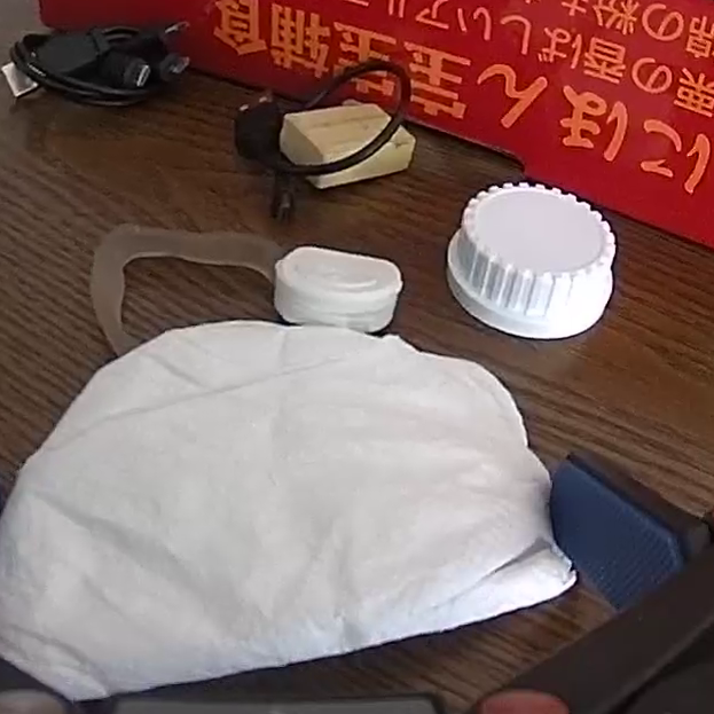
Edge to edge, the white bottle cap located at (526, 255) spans 0.039 meters.
